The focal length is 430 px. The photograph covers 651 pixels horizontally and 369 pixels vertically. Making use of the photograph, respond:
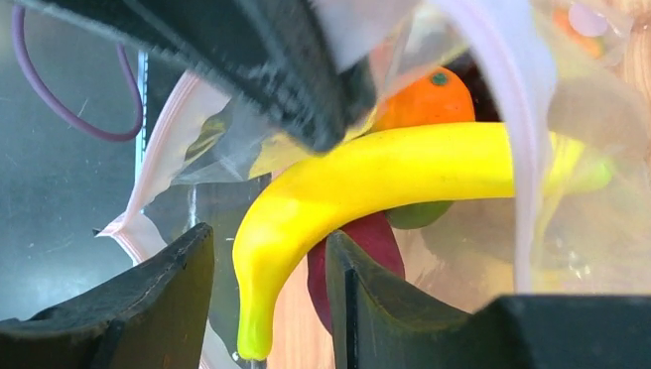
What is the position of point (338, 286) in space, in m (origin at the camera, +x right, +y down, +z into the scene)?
(0.003, 0.026, 0.111)

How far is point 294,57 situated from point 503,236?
31.4 cm

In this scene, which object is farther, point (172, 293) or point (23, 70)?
point (23, 70)

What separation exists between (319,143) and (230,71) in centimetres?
2.0

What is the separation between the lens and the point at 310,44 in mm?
60

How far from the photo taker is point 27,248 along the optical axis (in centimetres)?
41.9

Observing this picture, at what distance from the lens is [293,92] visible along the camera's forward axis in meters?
0.07

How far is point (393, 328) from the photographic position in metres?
0.07

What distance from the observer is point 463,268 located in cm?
34.1

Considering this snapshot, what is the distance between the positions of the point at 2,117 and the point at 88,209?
0.512 ft

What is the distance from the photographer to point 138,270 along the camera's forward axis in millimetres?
98

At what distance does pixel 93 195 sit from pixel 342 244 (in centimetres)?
37.0

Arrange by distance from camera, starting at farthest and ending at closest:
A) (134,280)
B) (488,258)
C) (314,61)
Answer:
(488,258) > (134,280) > (314,61)

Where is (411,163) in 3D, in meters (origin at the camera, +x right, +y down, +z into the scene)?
(0.033, -0.008, 0.173)

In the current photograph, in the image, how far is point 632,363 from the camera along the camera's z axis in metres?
0.03

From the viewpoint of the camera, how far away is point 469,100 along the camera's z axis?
0.20 m

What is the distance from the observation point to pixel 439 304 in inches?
3.28

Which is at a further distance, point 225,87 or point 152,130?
point 152,130

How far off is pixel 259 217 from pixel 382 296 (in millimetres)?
99

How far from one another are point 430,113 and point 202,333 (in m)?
0.13

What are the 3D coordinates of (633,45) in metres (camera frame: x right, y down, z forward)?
(0.221, -0.101, 0.327)

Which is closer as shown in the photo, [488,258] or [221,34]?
[221,34]

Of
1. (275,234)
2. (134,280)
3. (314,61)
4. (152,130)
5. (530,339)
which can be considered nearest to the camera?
(530,339)
